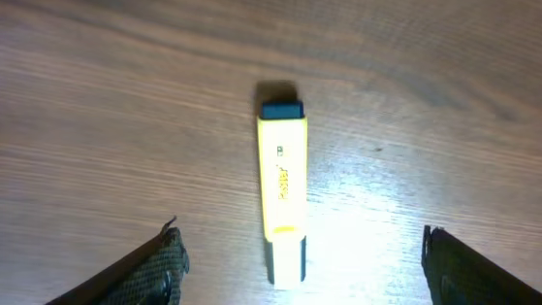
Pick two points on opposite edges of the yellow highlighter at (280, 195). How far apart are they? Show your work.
True span ≈ 2.4 cm
Opposite edges: (262, 195), (305, 195)
Span in pixels = 305 - 262 = 43 px
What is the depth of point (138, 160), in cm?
17.0
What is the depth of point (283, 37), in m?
0.160
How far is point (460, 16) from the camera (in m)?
0.169
